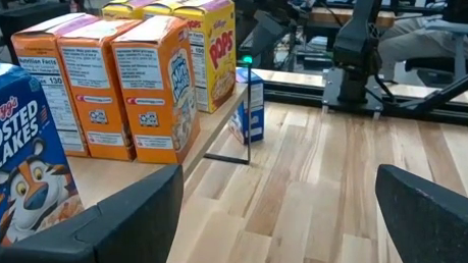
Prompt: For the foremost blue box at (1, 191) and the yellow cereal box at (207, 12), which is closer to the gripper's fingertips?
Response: foremost blue box

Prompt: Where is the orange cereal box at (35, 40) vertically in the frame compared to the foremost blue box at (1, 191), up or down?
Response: up

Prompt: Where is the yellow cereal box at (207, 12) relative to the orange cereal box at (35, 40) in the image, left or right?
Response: right

